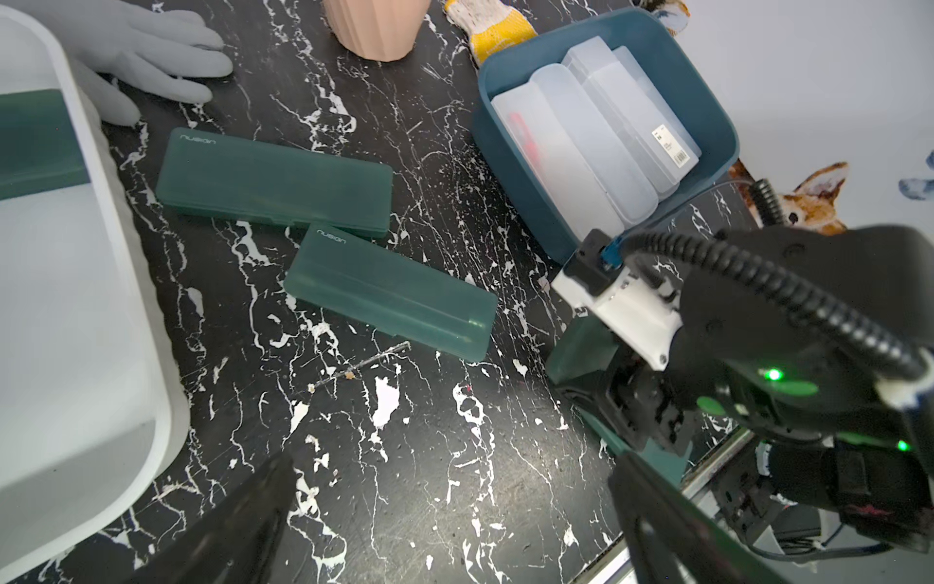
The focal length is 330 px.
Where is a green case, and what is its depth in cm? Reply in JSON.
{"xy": [225, 177], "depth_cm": 29.0}
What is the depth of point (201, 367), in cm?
27.2
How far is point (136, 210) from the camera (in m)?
0.29
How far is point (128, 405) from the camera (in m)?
0.25
